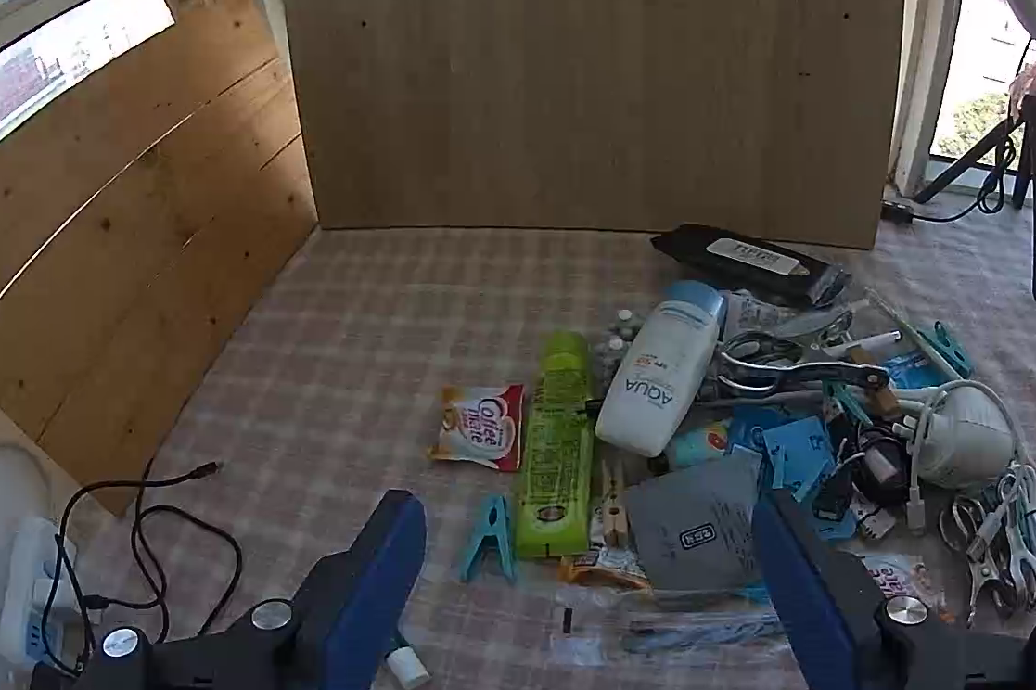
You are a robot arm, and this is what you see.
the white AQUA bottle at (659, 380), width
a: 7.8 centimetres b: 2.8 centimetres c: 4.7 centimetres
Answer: c
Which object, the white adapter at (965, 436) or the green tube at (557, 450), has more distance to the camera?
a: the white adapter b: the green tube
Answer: b
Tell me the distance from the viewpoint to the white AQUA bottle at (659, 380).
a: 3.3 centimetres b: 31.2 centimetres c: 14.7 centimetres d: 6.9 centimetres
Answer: b
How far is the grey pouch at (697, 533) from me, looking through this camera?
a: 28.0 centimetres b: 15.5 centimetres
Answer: a
